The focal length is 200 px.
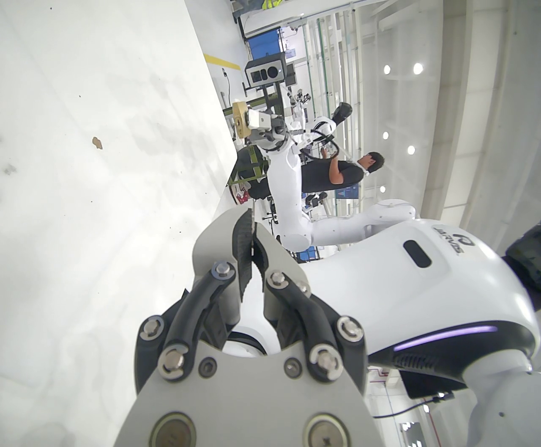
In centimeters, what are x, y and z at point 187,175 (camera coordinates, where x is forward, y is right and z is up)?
(41.6, -14.2, 10.3)

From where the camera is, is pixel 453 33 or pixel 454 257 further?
pixel 453 33

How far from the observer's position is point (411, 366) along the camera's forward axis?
1.069 ft

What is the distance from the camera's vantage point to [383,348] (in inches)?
12.90

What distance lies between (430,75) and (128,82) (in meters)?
4.92

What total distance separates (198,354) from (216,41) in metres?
4.17

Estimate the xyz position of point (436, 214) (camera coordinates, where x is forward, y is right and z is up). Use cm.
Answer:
(377.8, 352.0, 21.0)

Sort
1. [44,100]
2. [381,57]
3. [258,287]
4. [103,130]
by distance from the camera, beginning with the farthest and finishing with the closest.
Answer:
[381,57] > [258,287] > [103,130] > [44,100]

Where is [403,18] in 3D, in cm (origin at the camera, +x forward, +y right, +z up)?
(329.5, 270.9, 380.8)

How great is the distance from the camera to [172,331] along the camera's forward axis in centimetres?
6.7

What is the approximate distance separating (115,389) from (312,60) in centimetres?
667.8

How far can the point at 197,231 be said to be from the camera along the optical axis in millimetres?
421

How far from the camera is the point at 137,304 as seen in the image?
0.25 meters

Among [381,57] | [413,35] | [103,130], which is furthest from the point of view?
[381,57]

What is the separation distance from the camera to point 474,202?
125.99 inches

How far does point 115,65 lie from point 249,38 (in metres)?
6.56

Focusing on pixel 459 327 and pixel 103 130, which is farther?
pixel 459 327

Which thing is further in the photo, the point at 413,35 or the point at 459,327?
the point at 413,35

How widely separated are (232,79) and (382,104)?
11.275 feet

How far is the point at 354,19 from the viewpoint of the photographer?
157.75 inches

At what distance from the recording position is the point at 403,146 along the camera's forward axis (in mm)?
4200

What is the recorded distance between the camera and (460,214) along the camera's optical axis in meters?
3.55

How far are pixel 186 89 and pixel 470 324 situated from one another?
69.1 cm
